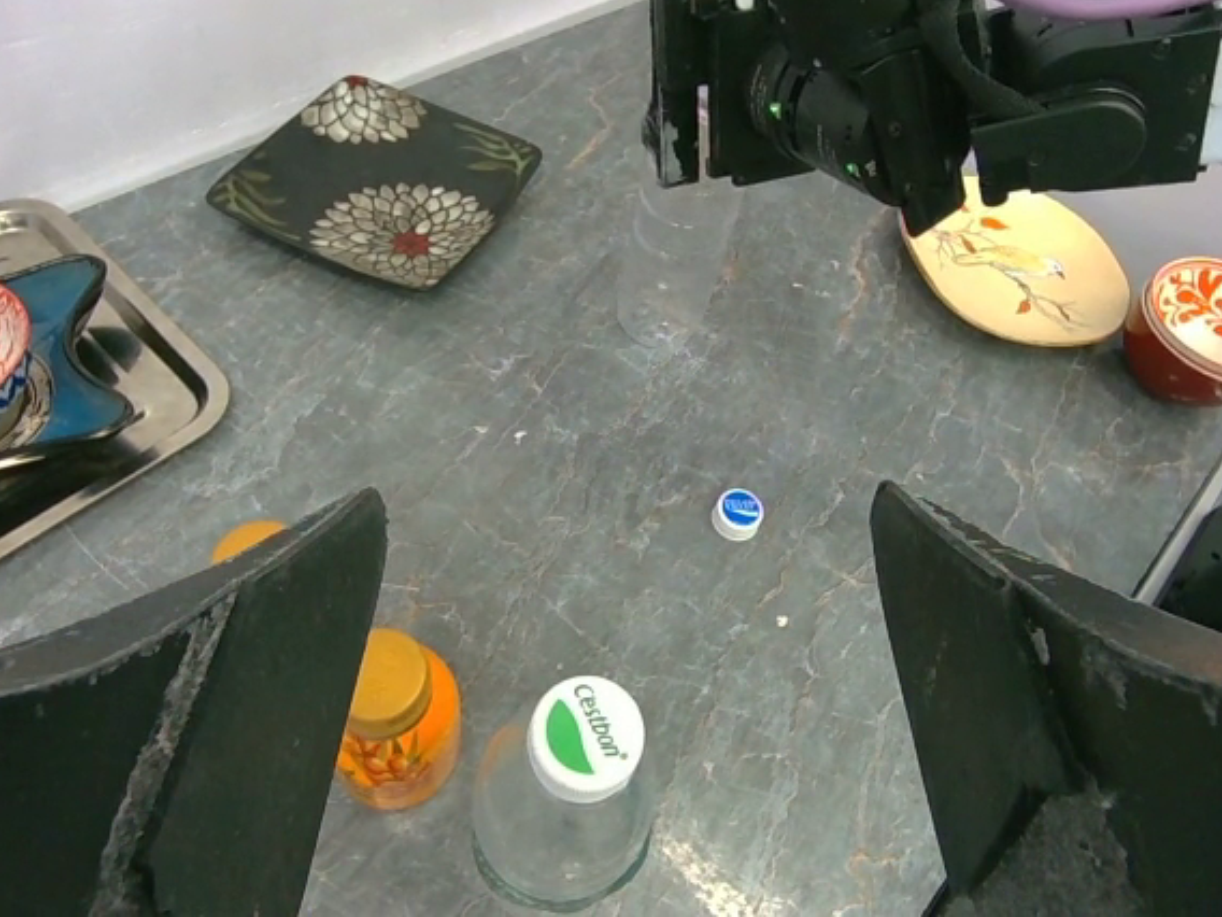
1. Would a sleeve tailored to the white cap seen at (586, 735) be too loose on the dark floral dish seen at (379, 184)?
No
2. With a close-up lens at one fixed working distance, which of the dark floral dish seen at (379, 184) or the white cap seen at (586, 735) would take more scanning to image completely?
The dark floral dish
